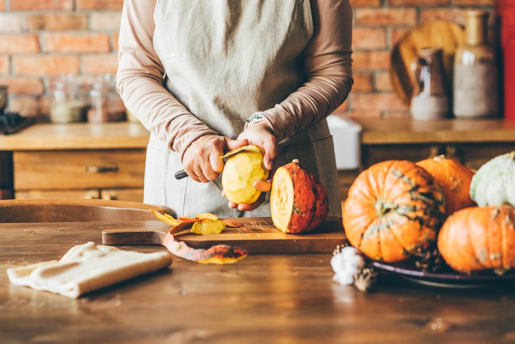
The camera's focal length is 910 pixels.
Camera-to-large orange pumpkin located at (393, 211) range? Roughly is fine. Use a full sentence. The range from the camera to the large orange pumpkin located at (393, 211) is 1.4 m.
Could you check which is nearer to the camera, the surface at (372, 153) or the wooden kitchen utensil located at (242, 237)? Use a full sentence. Looking at the surface at (372, 153) and the wooden kitchen utensil located at (242, 237), the camera sits closer to the wooden kitchen utensil located at (242, 237).
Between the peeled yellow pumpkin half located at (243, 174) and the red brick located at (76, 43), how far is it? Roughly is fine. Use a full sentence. The distance separating the red brick located at (76, 43) and the peeled yellow pumpkin half located at (243, 174) is roughly 1.8 m.
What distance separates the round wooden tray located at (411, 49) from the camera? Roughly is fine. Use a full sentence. Seen from the camera, the round wooden tray located at (411, 49) lies at a depth of 3.2 m.
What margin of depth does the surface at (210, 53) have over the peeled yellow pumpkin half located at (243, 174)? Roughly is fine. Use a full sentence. Compared with the peeled yellow pumpkin half located at (243, 174), the surface at (210, 53) is farther from the lens by 0.3 m.
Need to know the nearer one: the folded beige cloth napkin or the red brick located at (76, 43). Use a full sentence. Between the folded beige cloth napkin and the red brick located at (76, 43), the one that comes first in depth is the folded beige cloth napkin.
